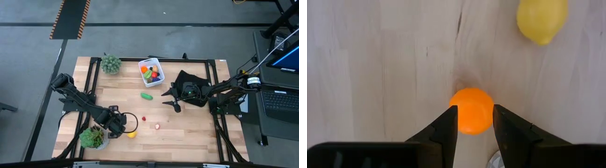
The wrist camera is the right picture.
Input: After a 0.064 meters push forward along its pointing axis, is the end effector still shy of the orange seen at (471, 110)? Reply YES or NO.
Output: NO
